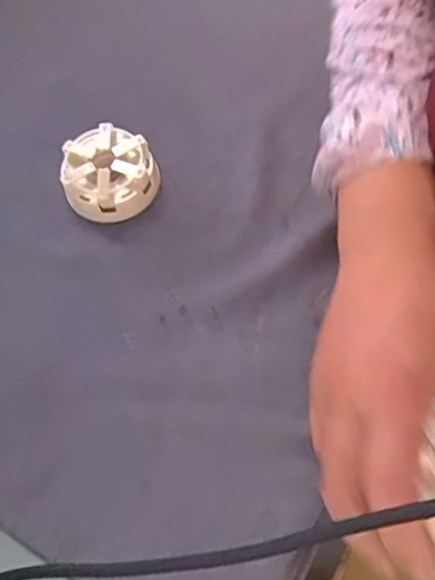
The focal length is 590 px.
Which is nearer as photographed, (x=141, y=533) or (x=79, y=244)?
(x=141, y=533)

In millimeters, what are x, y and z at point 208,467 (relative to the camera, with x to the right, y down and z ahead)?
(-4, 98, 347)

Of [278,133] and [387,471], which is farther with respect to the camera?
[278,133]

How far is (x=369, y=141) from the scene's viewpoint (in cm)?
32.7

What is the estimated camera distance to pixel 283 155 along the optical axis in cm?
43.1

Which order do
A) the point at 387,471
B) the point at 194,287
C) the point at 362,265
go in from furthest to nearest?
the point at 194,287, the point at 362,265, the point at 387,471

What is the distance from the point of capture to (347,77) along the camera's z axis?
0.355 metres

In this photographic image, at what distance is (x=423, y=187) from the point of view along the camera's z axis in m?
0.316

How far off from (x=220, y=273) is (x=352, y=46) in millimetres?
172

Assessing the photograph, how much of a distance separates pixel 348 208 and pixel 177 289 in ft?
0.417

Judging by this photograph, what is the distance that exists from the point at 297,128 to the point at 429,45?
4.77 inches

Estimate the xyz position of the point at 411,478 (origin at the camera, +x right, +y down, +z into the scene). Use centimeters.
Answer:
(8.5, 8.2, 26.5)

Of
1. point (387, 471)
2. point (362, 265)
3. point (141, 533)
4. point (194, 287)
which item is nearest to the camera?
point (387, 471)

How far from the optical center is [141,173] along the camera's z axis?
0.406 metres

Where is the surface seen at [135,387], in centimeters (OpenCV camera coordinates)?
(-4.8, 5.7, 36.9)

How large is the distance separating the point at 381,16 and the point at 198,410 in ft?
0.877

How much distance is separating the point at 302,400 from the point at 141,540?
0.114m

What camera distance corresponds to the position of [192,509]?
0.339 m

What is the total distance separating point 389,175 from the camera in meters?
0.318

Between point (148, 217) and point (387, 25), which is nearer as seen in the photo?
point (387, 25)

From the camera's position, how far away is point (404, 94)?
325mm

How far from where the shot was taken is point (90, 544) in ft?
1.109
